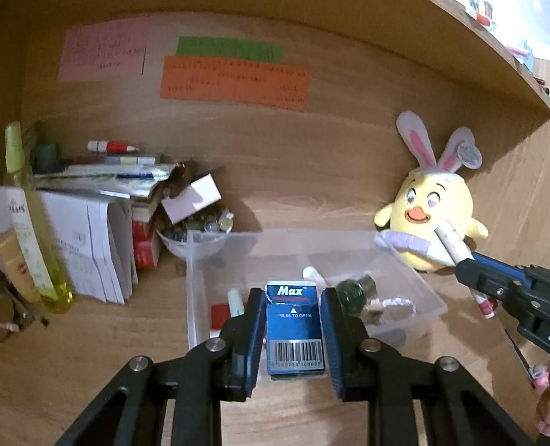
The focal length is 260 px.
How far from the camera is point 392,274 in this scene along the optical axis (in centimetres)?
31.7

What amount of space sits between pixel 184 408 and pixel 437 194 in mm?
417

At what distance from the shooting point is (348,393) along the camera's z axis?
63 millimetres

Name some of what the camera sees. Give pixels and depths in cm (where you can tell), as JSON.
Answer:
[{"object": "blue staple box", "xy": [293, 329], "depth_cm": 11.5}, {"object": "wooden bench", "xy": [85, 358]}, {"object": "clear plastic bin", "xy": [420, 284]}]

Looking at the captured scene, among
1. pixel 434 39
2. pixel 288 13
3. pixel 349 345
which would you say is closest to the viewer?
pixel 349 345

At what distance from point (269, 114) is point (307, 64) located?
0.094 m

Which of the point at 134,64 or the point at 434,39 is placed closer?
the point at 434,39

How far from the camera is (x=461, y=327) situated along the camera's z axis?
290mm

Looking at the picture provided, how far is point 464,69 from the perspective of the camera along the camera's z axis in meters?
0.251

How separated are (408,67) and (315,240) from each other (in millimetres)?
338

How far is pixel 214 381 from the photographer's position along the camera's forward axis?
66 millimetres

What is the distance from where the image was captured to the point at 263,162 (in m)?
0.388

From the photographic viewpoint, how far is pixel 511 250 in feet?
0.954

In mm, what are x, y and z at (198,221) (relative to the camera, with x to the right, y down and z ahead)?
(-101, -3, 333)

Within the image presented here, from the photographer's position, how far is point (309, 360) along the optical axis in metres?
0.104

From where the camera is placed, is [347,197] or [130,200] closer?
[130,200]

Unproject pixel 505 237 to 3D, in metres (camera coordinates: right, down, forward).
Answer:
(0.384, 0.020, 0.304)

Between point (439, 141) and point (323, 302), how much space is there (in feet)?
1.554
